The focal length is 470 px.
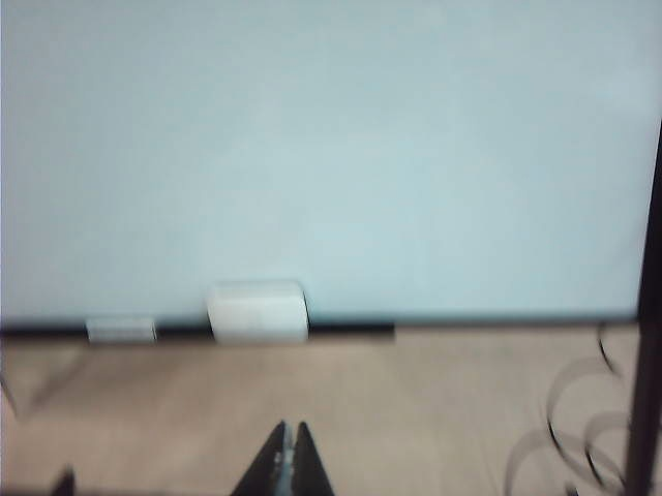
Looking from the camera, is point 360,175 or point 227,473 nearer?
point 360,175

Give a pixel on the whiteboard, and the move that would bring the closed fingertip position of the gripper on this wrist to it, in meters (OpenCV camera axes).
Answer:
[331, 144], offset (0.003, -0.151, 0.425)

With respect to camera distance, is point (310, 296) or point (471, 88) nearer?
point (471, 88)

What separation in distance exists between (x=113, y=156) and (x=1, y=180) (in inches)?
6.82

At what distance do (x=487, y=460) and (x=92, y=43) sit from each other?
1225 millimetres

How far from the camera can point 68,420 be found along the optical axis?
5.230 ft

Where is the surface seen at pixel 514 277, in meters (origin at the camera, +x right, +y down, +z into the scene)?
(0.205, 0.036, 0.546)

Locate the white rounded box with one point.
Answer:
[259, 312]

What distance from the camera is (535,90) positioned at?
46.4 cm

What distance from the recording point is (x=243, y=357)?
70.43 inches

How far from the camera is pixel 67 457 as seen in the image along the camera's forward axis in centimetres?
143.4

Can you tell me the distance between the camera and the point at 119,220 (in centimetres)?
60.9

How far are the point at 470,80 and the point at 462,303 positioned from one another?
0.256 m

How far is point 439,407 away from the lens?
1.403 m

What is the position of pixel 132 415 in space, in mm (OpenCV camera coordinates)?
(-678, 563, 1571)

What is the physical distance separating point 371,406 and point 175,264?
1.004 m

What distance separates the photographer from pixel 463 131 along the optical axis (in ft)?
1.612

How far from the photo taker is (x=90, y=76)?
21.16 inches

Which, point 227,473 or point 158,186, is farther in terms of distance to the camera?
point 227,473
